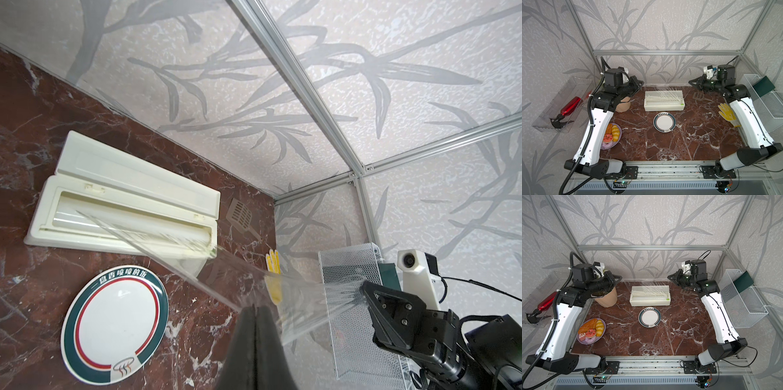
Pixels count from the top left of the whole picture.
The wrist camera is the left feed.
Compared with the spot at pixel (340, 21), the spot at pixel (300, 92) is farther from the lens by 79 millimeters.
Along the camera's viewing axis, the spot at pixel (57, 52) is 412 millimeters out.
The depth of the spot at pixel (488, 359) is 281 millimeters.
